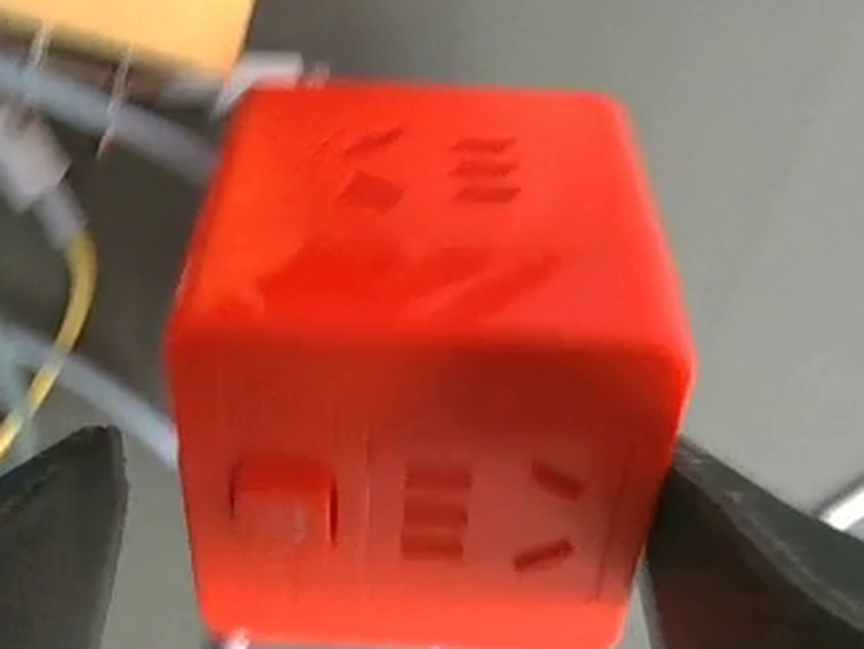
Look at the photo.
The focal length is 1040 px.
How much jaw opening does the red cube socket at pixel 418,381 require? Answer in millimeters. Leave out the unit.
56
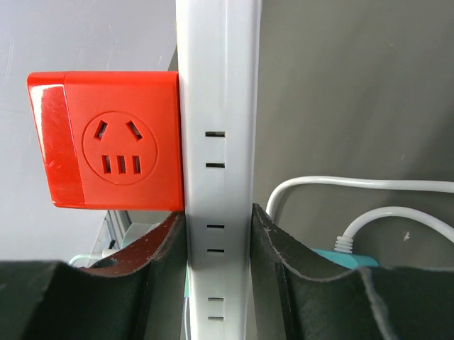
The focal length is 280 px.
How much jaw opening does the red adapter cube at pixel 113,149 require? Answer in millimeters. Leave out the unit.
60
